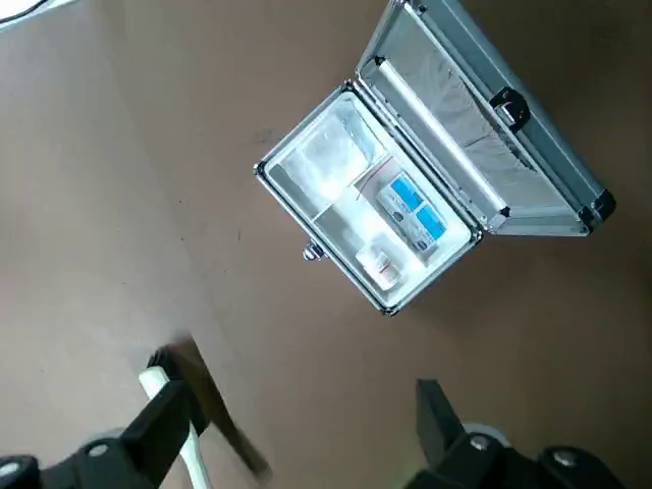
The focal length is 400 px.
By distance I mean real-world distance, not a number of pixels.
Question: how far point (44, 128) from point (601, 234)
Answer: ~84.3 centimeters.

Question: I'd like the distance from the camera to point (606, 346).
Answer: ~62.8 centimeters.

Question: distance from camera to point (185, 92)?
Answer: ~55.9 centimeters.

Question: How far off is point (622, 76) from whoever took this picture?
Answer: ~56.5 centimeters.

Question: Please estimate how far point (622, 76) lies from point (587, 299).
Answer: ~33.2 centimeters.

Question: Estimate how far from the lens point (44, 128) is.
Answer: ~56.3 centimeters.

